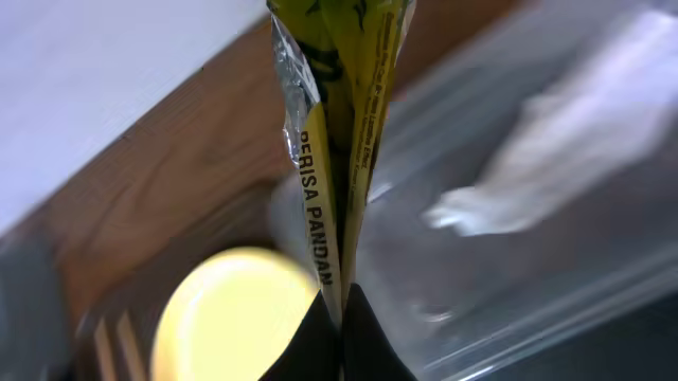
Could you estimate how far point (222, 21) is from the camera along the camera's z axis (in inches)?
13.59

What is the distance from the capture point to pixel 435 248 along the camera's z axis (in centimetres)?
25.5

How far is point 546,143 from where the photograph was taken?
22.2cm

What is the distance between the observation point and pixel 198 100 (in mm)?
377

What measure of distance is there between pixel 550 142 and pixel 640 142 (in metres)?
0.051

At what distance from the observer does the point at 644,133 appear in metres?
0.212

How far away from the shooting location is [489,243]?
24.3cm

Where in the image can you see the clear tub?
[593,286]

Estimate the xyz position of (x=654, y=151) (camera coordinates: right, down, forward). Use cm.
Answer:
(20.3, -2.4, 21.7)

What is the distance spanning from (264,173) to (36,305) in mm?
306

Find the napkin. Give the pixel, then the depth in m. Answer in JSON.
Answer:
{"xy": [530, 181], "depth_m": 0.222}

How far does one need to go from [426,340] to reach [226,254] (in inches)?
7.10

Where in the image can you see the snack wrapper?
(338,159)

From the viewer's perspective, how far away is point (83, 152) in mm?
407

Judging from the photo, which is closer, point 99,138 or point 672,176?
point 672,176

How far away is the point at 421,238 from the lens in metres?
0.261

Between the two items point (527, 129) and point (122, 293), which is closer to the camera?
point (527, 129)

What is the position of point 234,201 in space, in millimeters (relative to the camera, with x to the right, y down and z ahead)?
(-97, 12, 330)

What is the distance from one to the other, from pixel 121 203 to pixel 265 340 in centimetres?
24.0

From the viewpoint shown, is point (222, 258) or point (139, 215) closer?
point (222, 258)
